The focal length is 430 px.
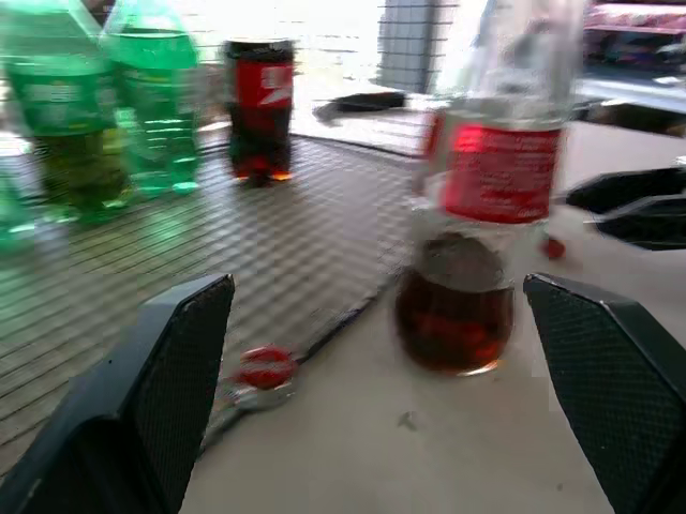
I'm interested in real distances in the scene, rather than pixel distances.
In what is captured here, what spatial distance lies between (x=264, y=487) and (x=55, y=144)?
0.787ft

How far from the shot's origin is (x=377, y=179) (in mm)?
382

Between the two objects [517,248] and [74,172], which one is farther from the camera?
[74,172]

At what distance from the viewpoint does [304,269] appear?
0.821ft

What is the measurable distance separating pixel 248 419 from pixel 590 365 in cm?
12.6

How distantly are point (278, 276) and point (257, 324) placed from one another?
0.138ft

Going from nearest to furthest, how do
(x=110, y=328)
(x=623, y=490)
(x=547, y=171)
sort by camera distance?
(x=623, y=490)
(x=547, y=171)
(x=110, y=328)

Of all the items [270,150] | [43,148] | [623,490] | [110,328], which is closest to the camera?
[623,490]

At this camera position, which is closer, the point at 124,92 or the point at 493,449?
the point at 493,449

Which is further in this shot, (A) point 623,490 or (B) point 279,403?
(B) point 279,403

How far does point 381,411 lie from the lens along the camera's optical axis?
17.1 cm

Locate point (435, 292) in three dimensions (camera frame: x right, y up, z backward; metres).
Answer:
(0.038, -0.015, -0.179)

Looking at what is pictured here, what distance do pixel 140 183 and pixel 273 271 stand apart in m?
0.14

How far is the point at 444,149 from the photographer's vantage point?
0.515 feet

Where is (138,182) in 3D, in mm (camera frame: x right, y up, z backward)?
(-152, 56, -313)

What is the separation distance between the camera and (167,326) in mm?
70

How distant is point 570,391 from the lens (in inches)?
3.29

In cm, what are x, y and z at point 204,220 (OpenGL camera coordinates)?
(-10.0, 2.7, -30.3)

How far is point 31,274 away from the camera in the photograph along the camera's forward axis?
0.23m

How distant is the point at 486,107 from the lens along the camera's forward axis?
0.471ft

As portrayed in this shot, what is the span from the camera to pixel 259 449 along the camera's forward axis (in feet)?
0.50

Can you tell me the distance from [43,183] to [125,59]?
0.10 m

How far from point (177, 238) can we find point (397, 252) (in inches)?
5.62
